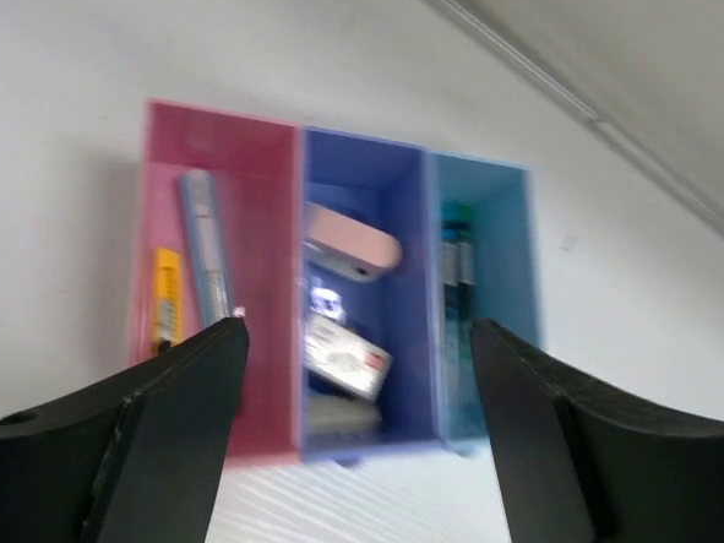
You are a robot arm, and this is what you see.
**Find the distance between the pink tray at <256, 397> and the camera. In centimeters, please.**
27.7 centimeters

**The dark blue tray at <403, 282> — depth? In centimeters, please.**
28.9 centimeters

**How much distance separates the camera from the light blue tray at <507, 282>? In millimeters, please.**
311 millimeters

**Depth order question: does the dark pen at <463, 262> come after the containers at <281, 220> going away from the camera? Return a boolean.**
true

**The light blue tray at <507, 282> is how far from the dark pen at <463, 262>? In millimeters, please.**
39 millimeters

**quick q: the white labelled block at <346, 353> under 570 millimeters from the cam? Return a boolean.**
true

